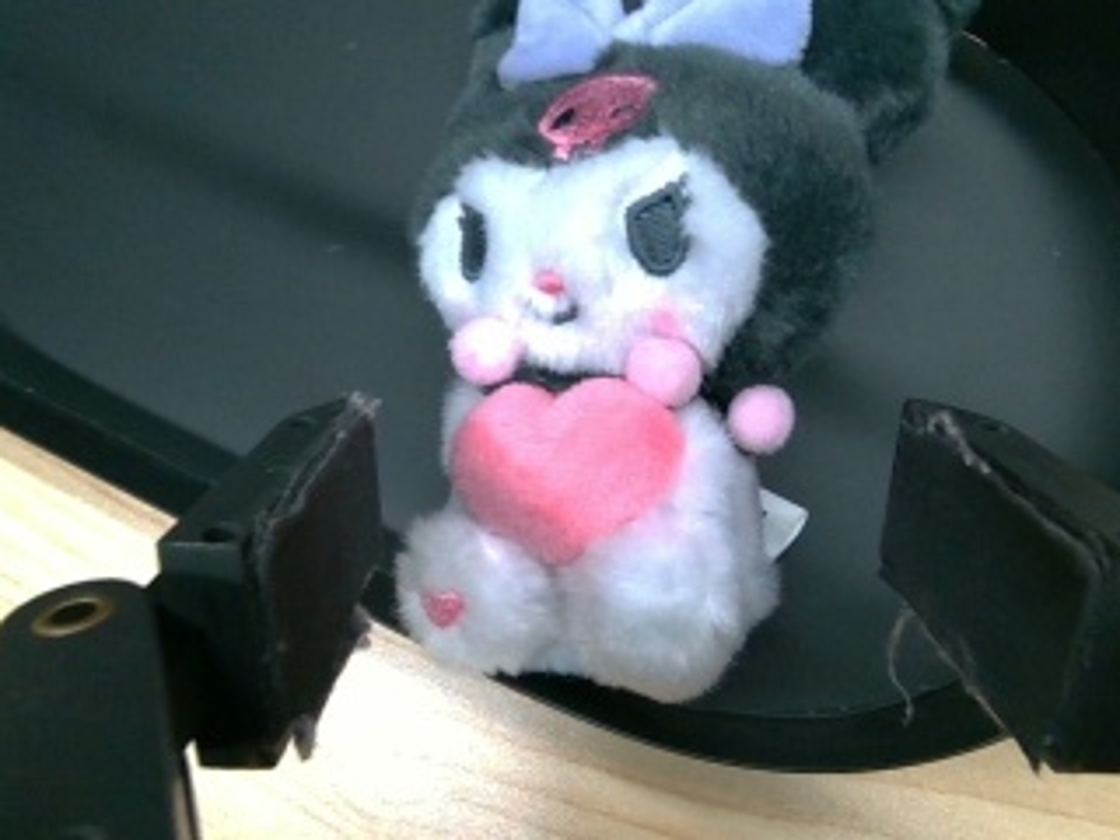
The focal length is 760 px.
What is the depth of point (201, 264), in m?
0.167
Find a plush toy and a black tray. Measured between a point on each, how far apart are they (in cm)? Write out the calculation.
Plush toy: at (624, 351), depth ≈ 10.5 cm
Black tray: at (1055, 264), depth ≈ 14.5 cm
Offset across the image ≈ 8.8 cm
Depth offset = 14.5 − 10.5 = 4.0 cm
Distance = √(offset across the image² + depth offset²) = √(8.8² + 4.0²) = 9.7 cm
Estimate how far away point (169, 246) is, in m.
0.169
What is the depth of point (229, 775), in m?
0.150
